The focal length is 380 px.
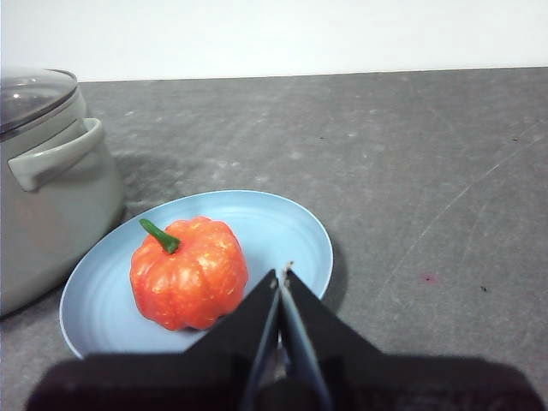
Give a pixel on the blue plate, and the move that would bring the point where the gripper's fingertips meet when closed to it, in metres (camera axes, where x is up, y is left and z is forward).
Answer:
(282, 223), offset (0.009, -0.002, 0.214)

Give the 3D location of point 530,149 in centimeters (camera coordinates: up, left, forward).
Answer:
(6.0, -27.0, 42.0)

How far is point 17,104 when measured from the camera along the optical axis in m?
0.389

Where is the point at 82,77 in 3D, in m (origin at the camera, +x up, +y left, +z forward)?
(0.305, 0.476, 0.932)

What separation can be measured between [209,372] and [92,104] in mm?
828

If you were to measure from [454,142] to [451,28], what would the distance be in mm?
312

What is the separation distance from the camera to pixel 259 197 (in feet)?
1.199

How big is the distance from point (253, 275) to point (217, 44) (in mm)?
624

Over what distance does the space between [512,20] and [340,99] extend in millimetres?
306

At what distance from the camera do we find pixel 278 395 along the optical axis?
7.8cm

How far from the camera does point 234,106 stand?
65.5 cm

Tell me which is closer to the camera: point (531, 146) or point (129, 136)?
point (531, 146)

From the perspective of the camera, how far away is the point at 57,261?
0.296 m

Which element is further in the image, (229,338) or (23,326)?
(23,326)

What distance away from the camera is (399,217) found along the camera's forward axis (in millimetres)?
349

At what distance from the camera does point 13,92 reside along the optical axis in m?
0.387

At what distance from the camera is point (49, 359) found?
0.875 feet

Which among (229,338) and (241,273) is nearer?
(229,338)

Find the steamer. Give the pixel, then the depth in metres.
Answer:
[47,189], 0.277 metres

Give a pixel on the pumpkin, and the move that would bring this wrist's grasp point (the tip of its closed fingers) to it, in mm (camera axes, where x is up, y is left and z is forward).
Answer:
[189,272], offset (-17, 57, 109)
